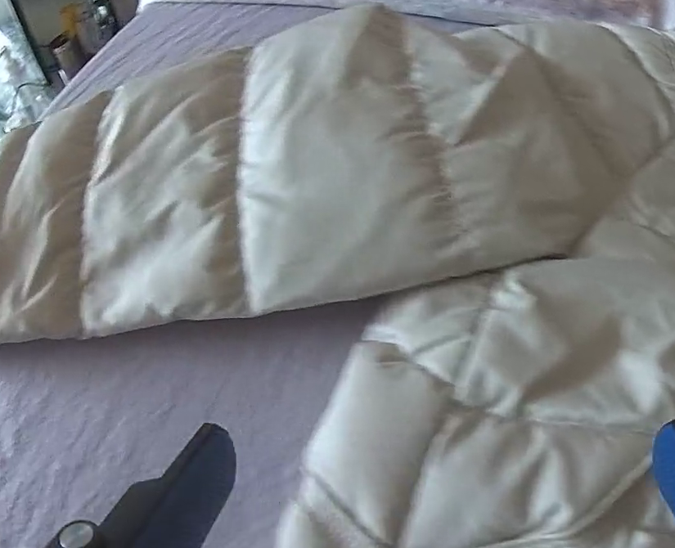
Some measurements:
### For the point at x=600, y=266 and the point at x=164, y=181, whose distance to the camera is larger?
The point at x=164, y=181.

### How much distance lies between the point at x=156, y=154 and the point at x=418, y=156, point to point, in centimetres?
Approximately 14 cm.

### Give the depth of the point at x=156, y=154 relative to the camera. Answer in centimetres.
Approximately 25 cm.

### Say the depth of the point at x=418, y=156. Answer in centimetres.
Approximately 22 cm.

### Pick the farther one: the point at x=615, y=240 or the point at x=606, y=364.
The point at x=615, y=240.

